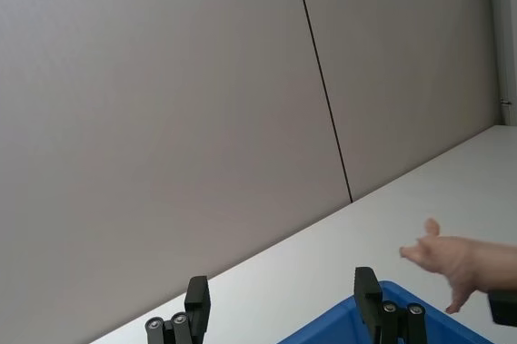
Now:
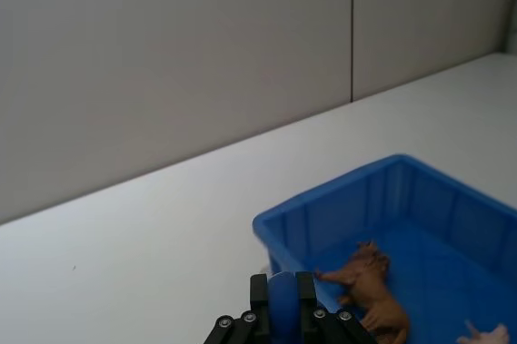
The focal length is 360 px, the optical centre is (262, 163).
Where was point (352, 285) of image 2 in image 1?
out of view
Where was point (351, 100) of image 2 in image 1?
[350, 200]
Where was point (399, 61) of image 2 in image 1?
[392, 154]
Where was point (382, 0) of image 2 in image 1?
[361, 104]
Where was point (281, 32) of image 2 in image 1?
[264, 153]
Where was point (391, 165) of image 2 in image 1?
hidden
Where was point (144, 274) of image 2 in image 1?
out of view
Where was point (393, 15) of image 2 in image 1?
[375, 115]
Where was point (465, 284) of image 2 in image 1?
out of view
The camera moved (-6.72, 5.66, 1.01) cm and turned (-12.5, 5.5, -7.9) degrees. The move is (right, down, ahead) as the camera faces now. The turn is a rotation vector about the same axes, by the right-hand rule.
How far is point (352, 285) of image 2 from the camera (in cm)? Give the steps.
Match in image 1: out of view, so can't triangulate
Depth ≈ 27.5 cm
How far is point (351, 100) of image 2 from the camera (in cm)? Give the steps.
Match in image 1: (350, 200)
Lens distortion: small
Corrected for the turn = (350, 200) rotated by (12.5, -5.5, 7.9) degrees = (314, 131)
Shift in x = 314 − 351 = -37 px
Pixels from centre = 314 − 262 = 52 px
Depth = (focal length × move right − pixels from centre × move ahead) ÷ shift = (360 × (-6.72) − 52 × 1.01) ÷ (-37) = (-2419.2 − 52.52) ÷ (-37) = -2471.72 ÷ (-37) = 66.8 cm
